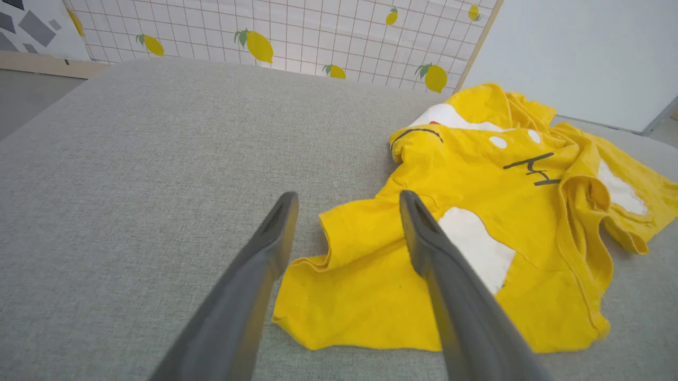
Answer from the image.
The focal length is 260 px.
Prompt: What depth would a depth sensor at the camera report for the spot at pixel 227,115? Report lengths in inches. Number only.
Response: 10.3

Prompt: Report the depth value at the spot at pixel 560,178. Report lengths in inches. Number only.
Response: 9.7

Prompt: Compute the depth of the spot at pixel 102,348 in camera coordinates. Report lengths in inches. Number only.
Response: 4.8

